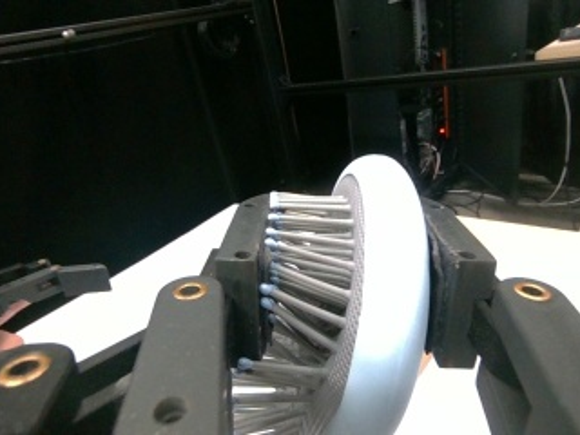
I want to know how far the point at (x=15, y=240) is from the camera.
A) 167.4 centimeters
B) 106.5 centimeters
B)
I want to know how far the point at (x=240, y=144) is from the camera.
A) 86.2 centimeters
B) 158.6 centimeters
B)
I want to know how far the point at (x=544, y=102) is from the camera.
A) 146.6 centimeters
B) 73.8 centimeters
A)
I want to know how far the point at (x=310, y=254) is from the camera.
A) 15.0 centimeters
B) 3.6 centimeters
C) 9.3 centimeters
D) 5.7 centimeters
C)
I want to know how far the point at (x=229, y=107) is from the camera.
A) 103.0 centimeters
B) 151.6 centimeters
B)
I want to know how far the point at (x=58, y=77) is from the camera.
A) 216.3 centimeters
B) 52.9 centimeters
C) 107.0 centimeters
C)
